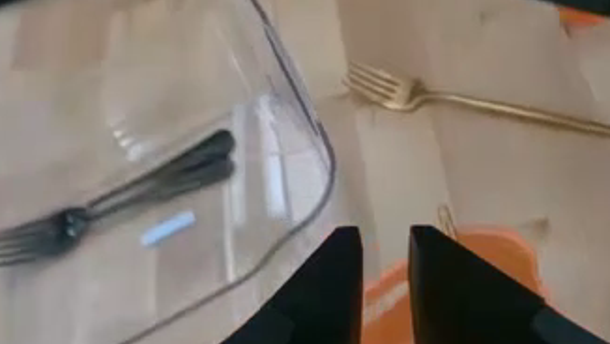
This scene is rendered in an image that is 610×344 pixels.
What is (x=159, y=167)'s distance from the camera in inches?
16.38

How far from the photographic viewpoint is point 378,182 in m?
0.364

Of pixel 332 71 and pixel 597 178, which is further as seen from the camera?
pixel 332 71

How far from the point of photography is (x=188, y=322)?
0.366 m

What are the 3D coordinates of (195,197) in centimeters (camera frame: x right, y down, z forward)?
(-7.1, 1.6, 40.1)

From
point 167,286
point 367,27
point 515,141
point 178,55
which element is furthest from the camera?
point 178,55

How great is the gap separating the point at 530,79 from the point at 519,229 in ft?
0.314

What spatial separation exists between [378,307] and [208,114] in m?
0.207

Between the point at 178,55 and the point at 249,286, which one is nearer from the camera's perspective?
the point at 249,286

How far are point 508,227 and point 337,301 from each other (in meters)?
0.276

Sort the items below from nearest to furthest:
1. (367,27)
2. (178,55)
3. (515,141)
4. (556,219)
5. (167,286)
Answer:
(556,219) < (515,141) < (167,286) < (367,27) < (178,55)

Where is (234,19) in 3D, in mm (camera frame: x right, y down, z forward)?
(-52, -115, 454)

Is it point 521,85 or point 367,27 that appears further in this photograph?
point 367,27

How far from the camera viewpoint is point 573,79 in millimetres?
352

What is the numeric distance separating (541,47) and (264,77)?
184mm

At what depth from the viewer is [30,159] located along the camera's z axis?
0.460 metres

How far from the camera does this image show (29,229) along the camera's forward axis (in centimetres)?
42.4

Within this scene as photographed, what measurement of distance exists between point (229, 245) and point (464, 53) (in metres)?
0.192

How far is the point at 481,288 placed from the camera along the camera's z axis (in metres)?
0.079

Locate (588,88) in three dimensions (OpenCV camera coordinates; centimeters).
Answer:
(16.6, -4.9, 34.7)

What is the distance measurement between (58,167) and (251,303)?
19.1 centimetres

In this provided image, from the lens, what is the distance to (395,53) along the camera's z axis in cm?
39.7

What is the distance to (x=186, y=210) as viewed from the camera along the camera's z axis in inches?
15.72
